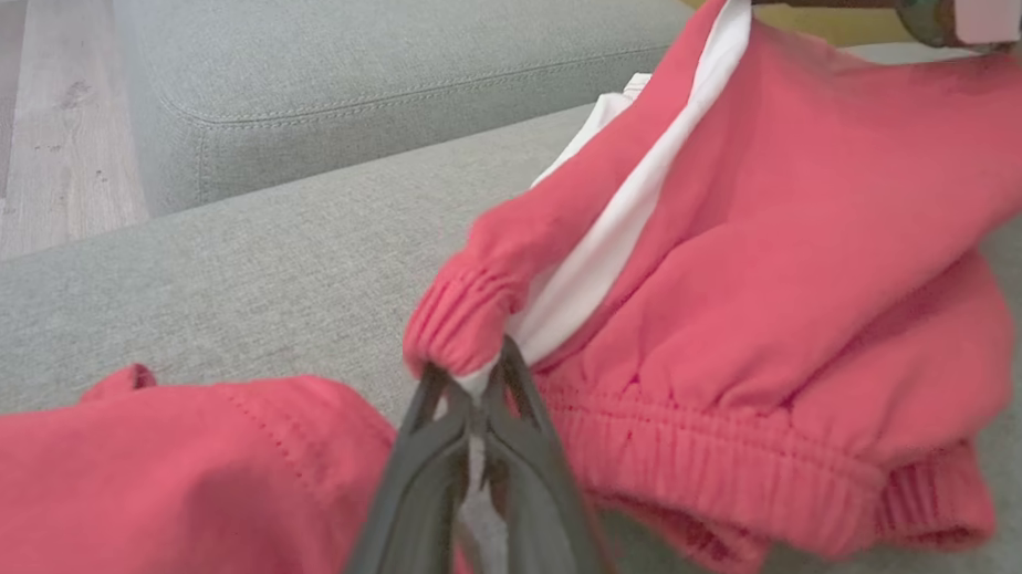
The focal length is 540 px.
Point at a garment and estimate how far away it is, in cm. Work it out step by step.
Location: (755, 240)
Edge pixels: (583, 144), (1007, 401)
Size in the image = √((1007 - 583)² + (401 - 144)²) = 496 px
True size ≈ 11.6 cm
Distance from the camera = focal length · true size / size in the image = 540 · 11.6 / 496 = 12.6 cm
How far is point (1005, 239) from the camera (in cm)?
21.3
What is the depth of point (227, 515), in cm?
9.3
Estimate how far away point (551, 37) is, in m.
0.471
